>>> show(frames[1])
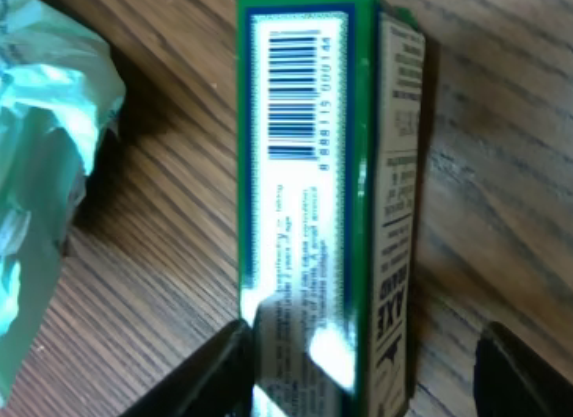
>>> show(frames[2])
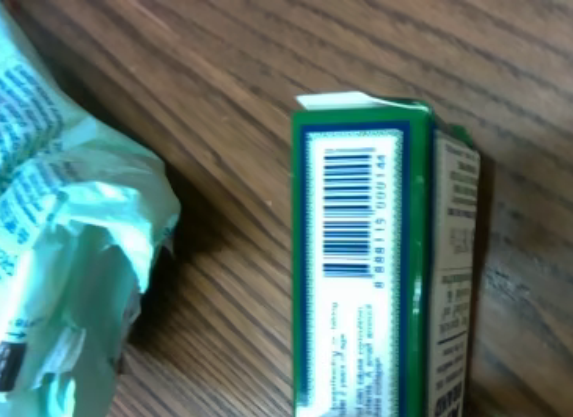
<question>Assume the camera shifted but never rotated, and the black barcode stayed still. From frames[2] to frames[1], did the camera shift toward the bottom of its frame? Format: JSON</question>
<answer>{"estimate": "yes"}</answer>
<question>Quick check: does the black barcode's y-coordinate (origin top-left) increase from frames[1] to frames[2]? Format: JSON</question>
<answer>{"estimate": "yes"}</answer>
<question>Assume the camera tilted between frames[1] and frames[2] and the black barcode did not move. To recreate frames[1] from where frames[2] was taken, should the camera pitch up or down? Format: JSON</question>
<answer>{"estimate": "down"}</answer>
